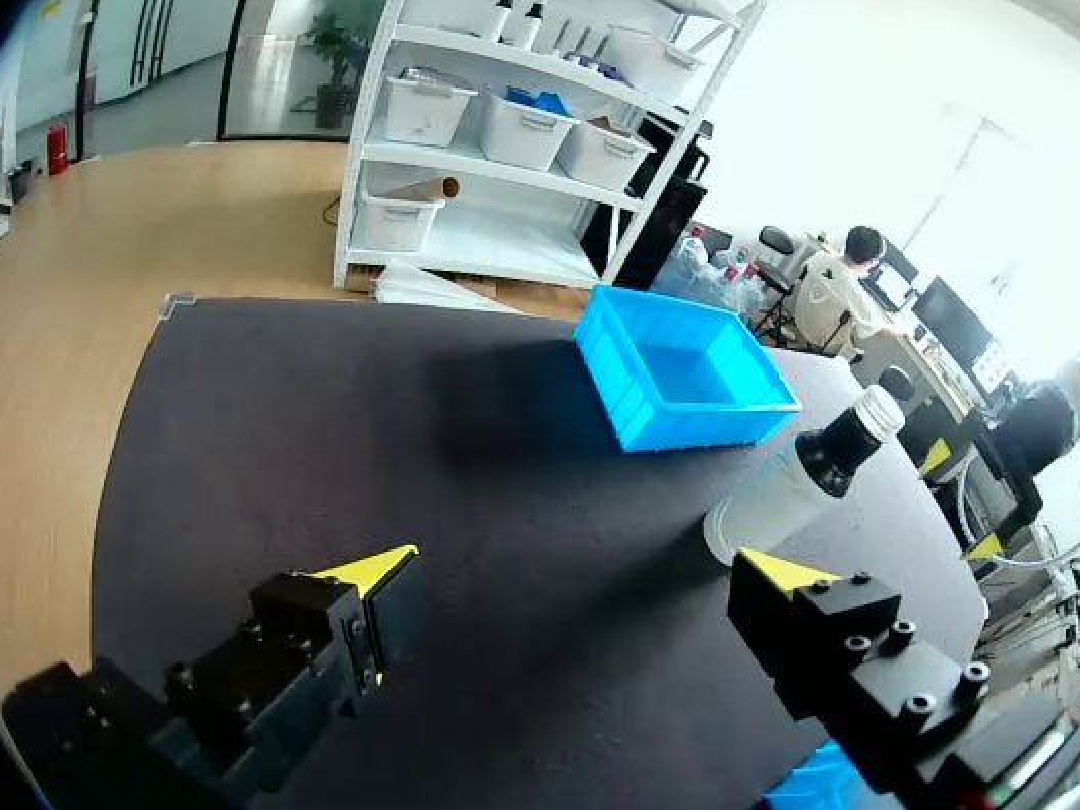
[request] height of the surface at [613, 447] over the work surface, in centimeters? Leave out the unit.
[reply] 0
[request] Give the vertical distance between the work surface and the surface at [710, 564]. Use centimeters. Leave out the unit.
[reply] 0
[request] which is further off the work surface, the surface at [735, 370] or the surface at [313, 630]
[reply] surface at [313, 630]
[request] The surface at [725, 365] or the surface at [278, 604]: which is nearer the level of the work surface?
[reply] surface at [725, 365]
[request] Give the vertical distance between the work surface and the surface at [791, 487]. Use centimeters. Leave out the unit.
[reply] 11
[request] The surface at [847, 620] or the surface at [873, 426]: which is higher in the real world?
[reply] surface at [847, 620]
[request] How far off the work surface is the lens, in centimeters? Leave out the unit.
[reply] 28
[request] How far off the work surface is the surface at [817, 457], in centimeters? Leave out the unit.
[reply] 14
